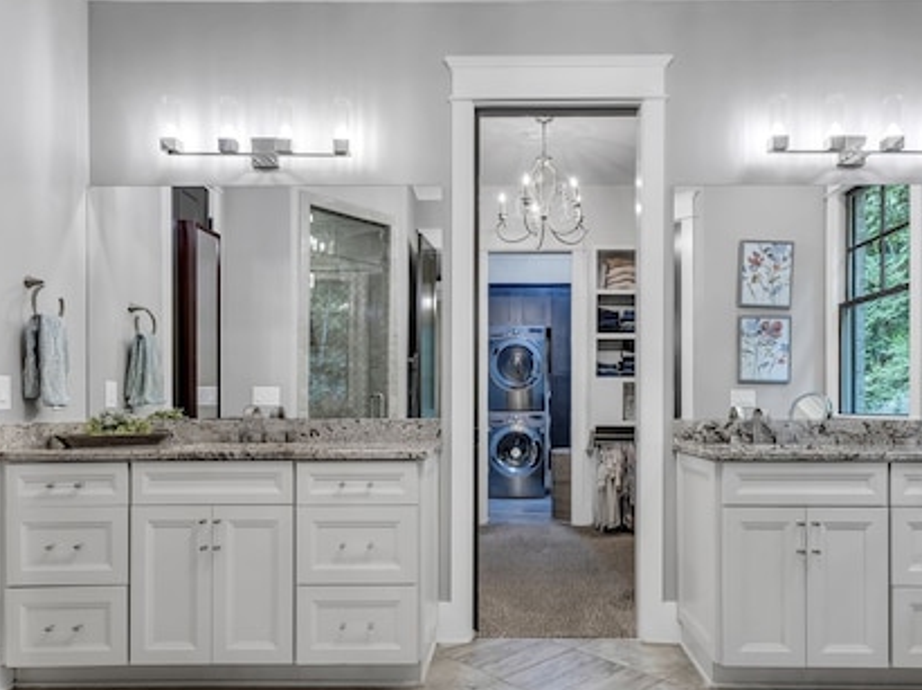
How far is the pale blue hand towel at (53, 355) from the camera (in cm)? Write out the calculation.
Endpoints: (54, 314), (53, 408)
True size ~ 36.7 cm
Size in the image = sqrt((54 - 53)**2 + (408 - 314)**2) = 94 px
Focal length ~ 650 px
Distance from the camera = focal length * true size / size in the image = 650 * 36.7 / 94 = 253.8 cm
